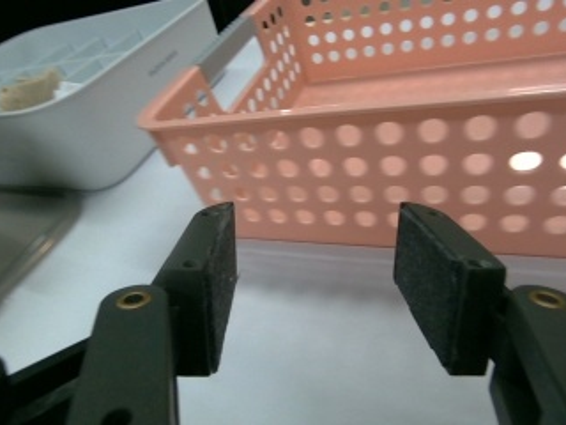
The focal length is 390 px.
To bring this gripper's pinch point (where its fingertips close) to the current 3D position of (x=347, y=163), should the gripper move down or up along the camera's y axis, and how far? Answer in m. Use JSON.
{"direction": "up", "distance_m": 0.029}

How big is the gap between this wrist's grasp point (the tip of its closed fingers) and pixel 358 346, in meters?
0.07

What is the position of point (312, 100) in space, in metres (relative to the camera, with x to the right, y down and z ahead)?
(0.025, -0.095, 0.324)

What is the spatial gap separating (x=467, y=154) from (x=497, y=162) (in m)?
0.01

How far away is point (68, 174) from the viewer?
302 millimetres

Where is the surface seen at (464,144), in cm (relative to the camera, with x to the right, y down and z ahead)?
(6.5, -2.4, 13.7)

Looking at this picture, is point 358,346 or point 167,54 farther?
point 167,54

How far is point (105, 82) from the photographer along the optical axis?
284mm

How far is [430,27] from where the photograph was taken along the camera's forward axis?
291mm

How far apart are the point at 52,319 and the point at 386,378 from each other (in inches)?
7.40

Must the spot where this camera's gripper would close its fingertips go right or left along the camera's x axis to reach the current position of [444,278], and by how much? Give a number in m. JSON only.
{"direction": "right", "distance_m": 0.023}

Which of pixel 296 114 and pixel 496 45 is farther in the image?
pixel 496 45

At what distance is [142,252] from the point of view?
0.24 metres

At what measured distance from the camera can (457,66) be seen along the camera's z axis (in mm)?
301

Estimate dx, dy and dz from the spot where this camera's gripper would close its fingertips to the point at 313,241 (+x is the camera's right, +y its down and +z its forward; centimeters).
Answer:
(0.7, 0.7, 9.7)

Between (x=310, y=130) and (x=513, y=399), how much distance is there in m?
0.11

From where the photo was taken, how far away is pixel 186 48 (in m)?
0.37

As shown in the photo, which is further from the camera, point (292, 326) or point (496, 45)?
point (496, 45)

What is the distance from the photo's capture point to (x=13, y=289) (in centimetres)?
25.0

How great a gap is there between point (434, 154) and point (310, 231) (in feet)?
0.26

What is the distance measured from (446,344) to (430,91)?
25.4 cm

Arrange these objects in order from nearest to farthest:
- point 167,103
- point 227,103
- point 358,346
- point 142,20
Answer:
point 358,346, point 167,103, point 227,103, point 142,20

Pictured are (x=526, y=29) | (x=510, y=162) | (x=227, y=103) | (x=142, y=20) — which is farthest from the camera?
(x=142, y=20)

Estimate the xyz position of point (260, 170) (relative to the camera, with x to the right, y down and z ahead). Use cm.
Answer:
(-1.0, -2.0, 18.1)

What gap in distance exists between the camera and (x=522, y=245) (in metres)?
0.17

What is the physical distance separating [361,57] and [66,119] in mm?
235

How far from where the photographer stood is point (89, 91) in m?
0.27
